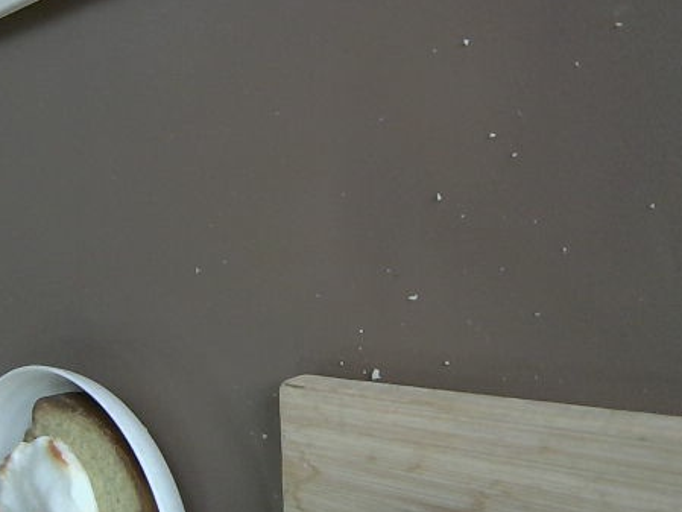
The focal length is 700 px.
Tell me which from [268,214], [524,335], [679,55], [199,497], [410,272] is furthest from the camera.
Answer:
[199,497]

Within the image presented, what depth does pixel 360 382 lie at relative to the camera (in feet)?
0.920

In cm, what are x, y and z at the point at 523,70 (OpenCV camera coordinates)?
(6.4, -6.5, 24.3)

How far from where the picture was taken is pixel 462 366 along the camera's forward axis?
0.861 ft

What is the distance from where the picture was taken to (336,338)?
0.295m

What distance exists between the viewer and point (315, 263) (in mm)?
300

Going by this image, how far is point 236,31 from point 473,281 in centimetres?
16.2

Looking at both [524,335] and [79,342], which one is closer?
[524,335]

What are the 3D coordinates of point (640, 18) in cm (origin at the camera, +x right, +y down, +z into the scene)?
(9.6, -7.6, 22.0)

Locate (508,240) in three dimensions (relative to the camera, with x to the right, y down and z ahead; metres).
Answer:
(0.060, -0.005, 0.249)

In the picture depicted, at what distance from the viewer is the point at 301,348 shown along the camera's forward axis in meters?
0.306

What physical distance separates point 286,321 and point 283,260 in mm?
27

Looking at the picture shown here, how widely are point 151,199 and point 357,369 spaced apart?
0.146 m

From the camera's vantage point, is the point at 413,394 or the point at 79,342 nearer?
the point at 413,394

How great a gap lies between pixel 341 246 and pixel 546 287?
0.088 metres

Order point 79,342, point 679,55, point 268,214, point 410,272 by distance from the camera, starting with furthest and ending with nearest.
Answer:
point 79,342 → point 268,214 → point 410,272 → point 679,55

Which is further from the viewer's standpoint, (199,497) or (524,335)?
(199,497)

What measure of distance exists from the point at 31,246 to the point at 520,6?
0.319m

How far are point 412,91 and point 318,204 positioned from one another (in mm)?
63

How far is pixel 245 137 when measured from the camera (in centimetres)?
32.1

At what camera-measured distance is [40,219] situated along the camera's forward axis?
417 mm

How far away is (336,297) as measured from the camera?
11.60 inches

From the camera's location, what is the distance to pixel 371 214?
0.928 feet
